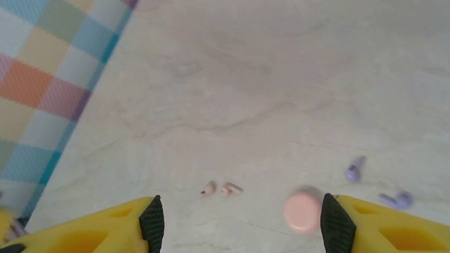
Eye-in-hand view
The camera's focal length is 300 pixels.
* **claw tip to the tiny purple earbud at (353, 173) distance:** 30 cm
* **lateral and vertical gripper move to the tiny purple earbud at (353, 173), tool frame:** right: 14 cm, down: 16 cm
